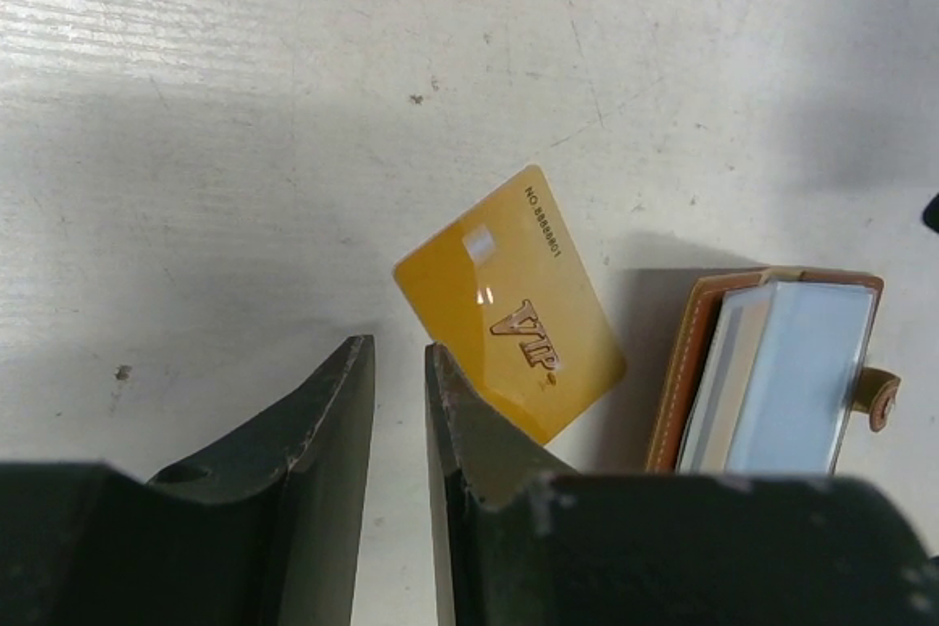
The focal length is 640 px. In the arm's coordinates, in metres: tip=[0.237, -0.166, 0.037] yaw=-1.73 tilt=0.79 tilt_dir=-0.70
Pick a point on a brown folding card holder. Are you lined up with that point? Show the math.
Brown folding card holder: at (876, 387)
Spot straight below the gripper: (358, 326)
Gap right in the picture ≈ 0.223 m
Gap up in the picture ≈ -0.051 m
Picture right, in the arm's axes = (cos(yaw), sin(yaw)) = (cos(-1.73), sin(-1.73)) = (-0.159, -0.987)
Picture up, in the arm's axes = (-sin(yaw), cos(yaw)) = (0.987, -0.159)
Move = gap right × picture right + gap up × picture up = 0.223 × (-0.159, -0.987) + (-0.051) × (0.987, -0.159) = (-0.086, -0.212) m
New position = tip + move = (0.237, -0.166) + (-0.086, -0.212) = (0.151, -0.378) m
Distance to move = √((-0.086)² + (-0.212)²) = 0.229 m
Lined up (within 0.02 m)? 0.229 ≥ 0.02, so no
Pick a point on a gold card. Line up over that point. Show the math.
Gold card: at (498, 290)
Spot straight below the gripper: (358, 326)
Gap right in the picture ≈ 0.045 m
Gap up in the picture ≈ 0.006 m
Picture right, in the arm's axes = (cos(yaw), sin(yaw)) = (cos(-1.73), sin(-1.73)) = (-0.159, -0.987)
Picture up, in the arm's axes = (-sin(yaw), cos(yaw)) = (0.987, -0.159)
Move = gap right × picture right + gap up × picture up = 0.045 × (-0.159, -0.987) + 0.006 × (0.987, -0.159) = (-0.001, -0.045) m
New position = tip + move = (0.237, -0.166) + (-0.001, -0.045) = (0.236, -0.211) m
Distance to move = √((-0.001)² + (-0.045)²) = 0.045 m
Already lined up (within 0.02 m)? 0.045 ≥ 0.02, so no
